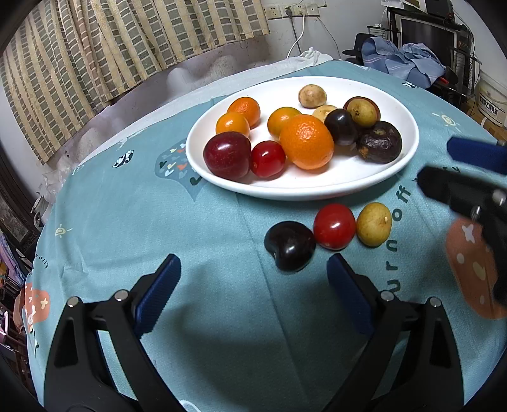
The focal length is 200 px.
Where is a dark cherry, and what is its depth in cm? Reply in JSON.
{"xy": [289, 245], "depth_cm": 10.8}
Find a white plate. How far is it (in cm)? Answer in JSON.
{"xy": [409, 149], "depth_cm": 11.6}
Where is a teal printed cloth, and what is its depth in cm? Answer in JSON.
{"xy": [158, 222], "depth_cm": 17.3}
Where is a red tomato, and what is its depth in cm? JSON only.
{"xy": [333, 226], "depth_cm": 10.8}
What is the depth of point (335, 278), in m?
0.10
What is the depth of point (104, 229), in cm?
19.0
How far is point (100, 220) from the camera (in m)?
0.20
